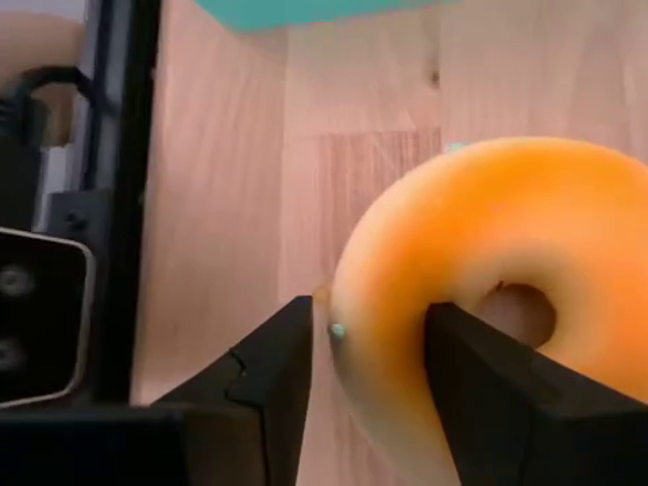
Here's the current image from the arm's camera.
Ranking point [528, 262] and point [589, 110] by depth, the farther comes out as point [589, 110].
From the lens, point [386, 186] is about 12.4 cm away.
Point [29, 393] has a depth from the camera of 11.1 cm.
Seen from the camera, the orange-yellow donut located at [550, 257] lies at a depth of 9.1 cm.
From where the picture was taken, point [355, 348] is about 9.7 cm away.
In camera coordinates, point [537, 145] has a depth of 9.5 cm.
